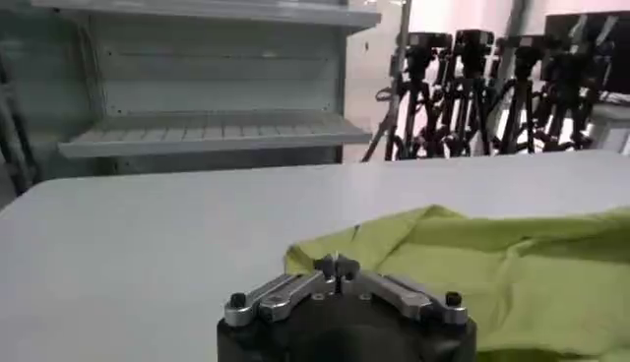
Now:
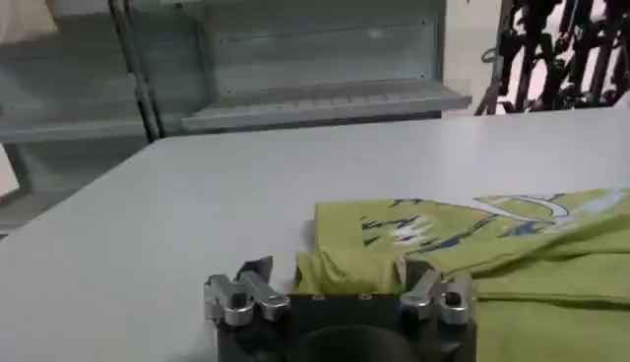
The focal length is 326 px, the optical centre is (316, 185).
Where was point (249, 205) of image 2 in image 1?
[185, 276]
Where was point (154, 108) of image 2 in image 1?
[17, 127]
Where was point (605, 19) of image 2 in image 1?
[463, 77]
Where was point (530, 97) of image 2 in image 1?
[415, 135]
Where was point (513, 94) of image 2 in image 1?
[401, 131]
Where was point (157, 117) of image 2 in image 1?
[24, 140]
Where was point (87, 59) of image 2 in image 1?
out of view
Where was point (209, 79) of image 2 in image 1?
[92, 94]
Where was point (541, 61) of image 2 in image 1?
[424, 105]
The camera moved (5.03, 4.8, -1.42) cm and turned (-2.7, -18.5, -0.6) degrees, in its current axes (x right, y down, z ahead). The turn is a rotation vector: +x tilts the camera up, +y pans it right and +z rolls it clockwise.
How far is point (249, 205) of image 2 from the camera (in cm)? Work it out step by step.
Same point in image 1: (185, 276)
Lens distortion: small
Without the rotation = (185, 276) rotated by (2.7, 18.5, 0.6) degrees = (297, 253)
Shift in x = 297 − 249 = 48 px
Pixels from centre = 297 − 316 = -19 px
Depth = (focal length × move right − pixels from centre × move ahead) / shift = (326 × 5.03 − (-19) × (-1.42)) / 48 = (1639.78 − 26.98) / 48 = 1612.8 / 48 = 33.6 cm
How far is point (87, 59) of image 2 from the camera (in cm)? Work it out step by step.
Same point in image 1: out of view, so can't triangulate
Depth ≈ 129.9 cm
